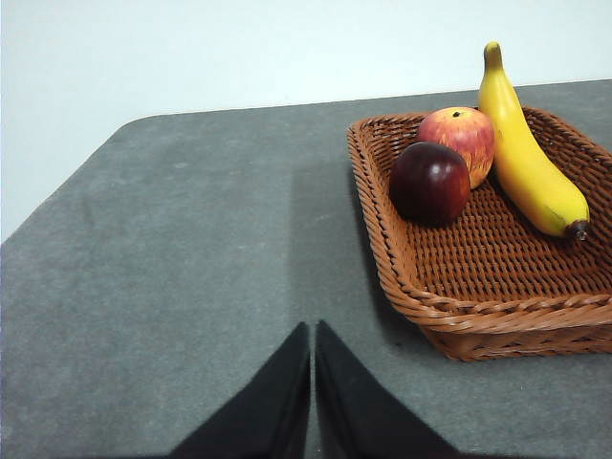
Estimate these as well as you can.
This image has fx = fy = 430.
Question: Which is farther from the spot the photo was taken from, the red apple at (462, 128) or the wicker basket?
Answer: The red apple

Question: How far does the yellow banana lie from the point of view of this shot?
Answer: 31.7 centimeters

Question: How wide does the hand have to open to take the dark maroon fruit?
Answer: 6.2 centimeters

Question: Roughly how far is the yellow banana at (545, 195) from the dark maroon fruit at (430, 174) in the actual scene?
Answer: 8.3 centimeters

Question: In three-dimensional space, how far apart are the wicker basket at (491, 289) and the red apple at (462, 128)?
Answer: 14.6 centimeters

